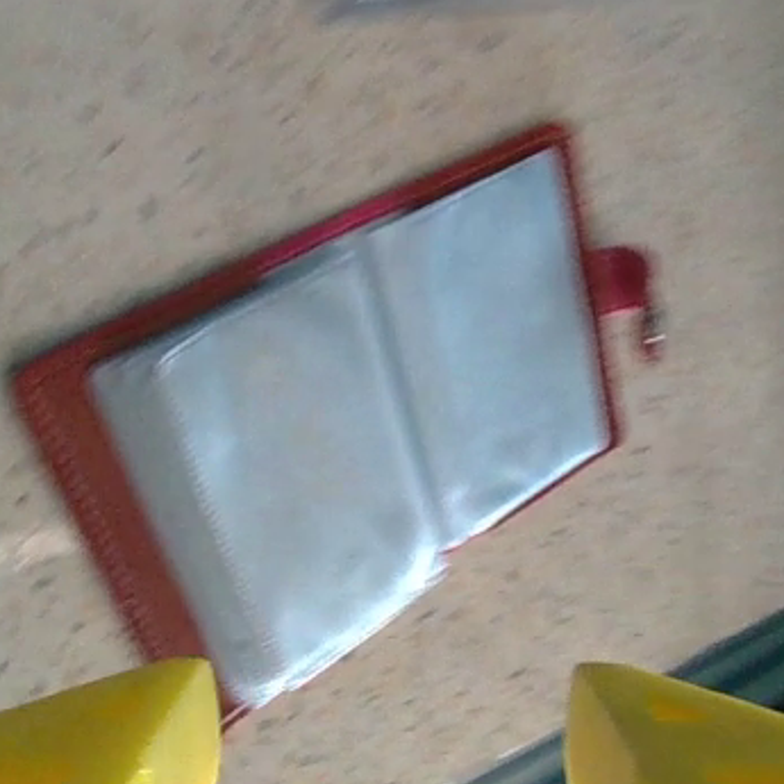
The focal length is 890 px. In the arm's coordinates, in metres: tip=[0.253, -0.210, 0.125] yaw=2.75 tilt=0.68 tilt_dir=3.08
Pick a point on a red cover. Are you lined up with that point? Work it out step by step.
Red cover: pixel (48, 387)
Going straight down, the gripper lands at: (62, 433)
Error right in the image ≈ -0.002 m
Error up in the image ≈ 0.010 m
Image right, in the arm's axes = (cos(yaw), sin(yaw)) = (cos(2.75), sin(2.75)) = (-0.924, 0.382)
Image up, in the arm's axes = (-sin(yaw), cos(yaw)) = (-0.382, -0.924)
Move = error right * image right + error up * image up = -0.002 * (-0.924, 0.382) + 0.010 * (-0.382, -0.924) = (-0.002, -0.010) m
Target = tip + move = (0.253, -0.210) + (-0.002, -0.010) = (0.251, -0.220) m
Distance to move = sqrt((-0.002)^2 + (-0.010)^2) = 0.010 m
Lined up (within 0.02 m)? 0.010 < 0.02, so yes
